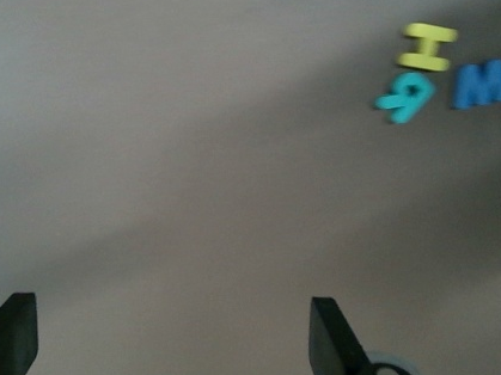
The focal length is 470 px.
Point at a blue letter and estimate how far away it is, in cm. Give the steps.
Location: (482, 85)
Endpoints: (475, 65), (483, 104)
Size in pixels = sqrt((483 - 475)**2 + (104 - 65)**2) = 40 px
True size ~ 2.8 cm
Distance from the camera = focal length * true size / size in pixels = 470 * 2.8 / 40 = 32.9 cm
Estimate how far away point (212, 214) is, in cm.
34.1
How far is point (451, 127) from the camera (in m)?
0.342
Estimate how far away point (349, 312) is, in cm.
37.2
